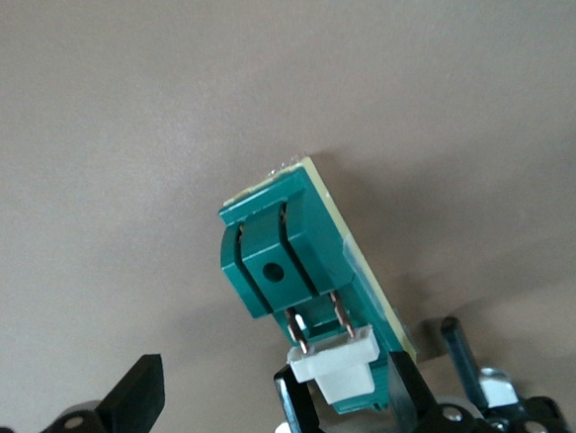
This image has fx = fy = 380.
When you look at this picture and think about how far things are from the camera, which would you say is nearer, the spot at (x=2, y=306) or the spot at (x=458, y=406)? Use a full sentence.
Of the spot at (x=2, y=306) and the spot at (x=458, y=406), nearest the camera position is the spot at (x=458, y=406).
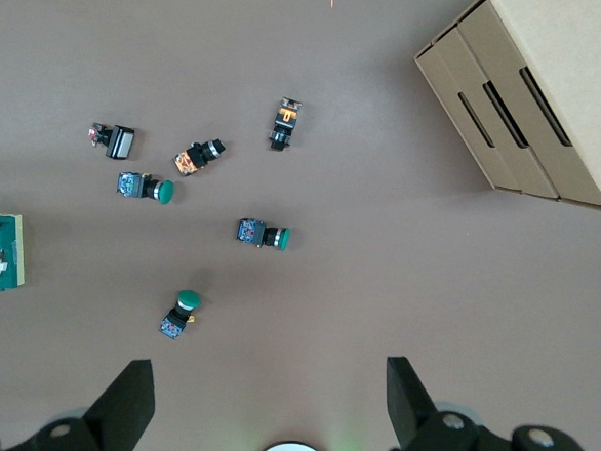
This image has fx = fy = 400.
When you look at this picture and think about how far things are from the camera, which would you say is nearer, the spot at (x=50, y=407) or the spot at (x=564, y=144)? Use a full sentence.
Of the spot at (x=50, y=407) and the spot at (x=564, y=144), nearest the camera position is the spot at (x=564, y=144).
